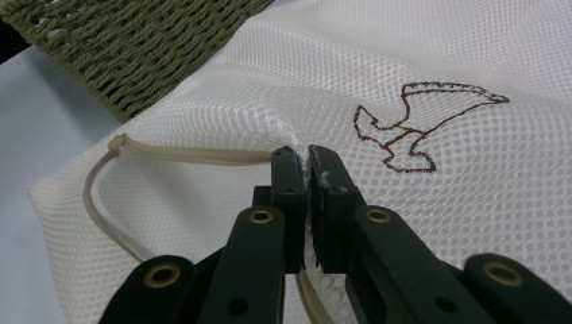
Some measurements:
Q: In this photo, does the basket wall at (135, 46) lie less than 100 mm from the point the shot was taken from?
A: No
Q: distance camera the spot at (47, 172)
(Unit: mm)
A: Somewhere near 266 mm.
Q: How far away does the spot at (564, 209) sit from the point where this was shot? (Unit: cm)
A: It's roughly 12.6 cm from the lens.
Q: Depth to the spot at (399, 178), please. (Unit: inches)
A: The spot at (399, 178) sits about 5.9 in away.
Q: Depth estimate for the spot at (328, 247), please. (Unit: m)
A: Depth: 0.079 m.
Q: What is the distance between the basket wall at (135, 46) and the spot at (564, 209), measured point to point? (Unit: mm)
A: About 283 mm apart.
